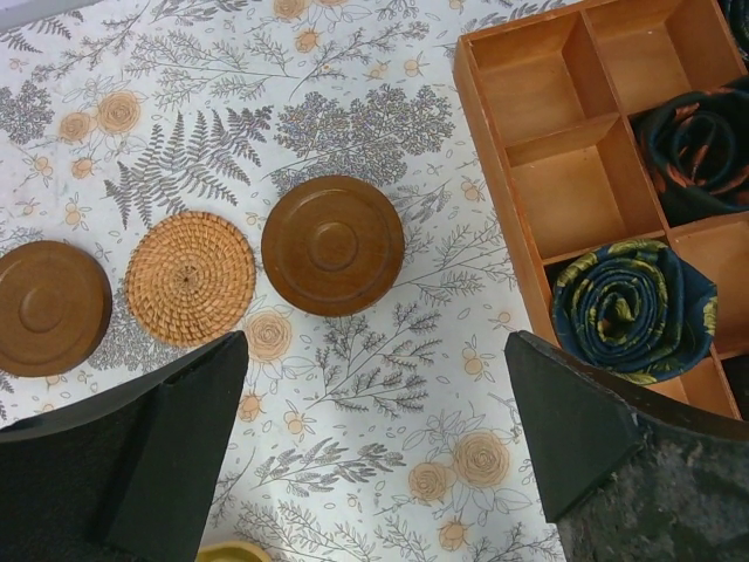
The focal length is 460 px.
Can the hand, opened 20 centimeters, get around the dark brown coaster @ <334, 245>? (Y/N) Y
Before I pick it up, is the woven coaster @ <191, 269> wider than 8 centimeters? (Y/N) Y
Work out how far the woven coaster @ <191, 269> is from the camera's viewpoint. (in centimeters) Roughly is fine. 36 centimeters
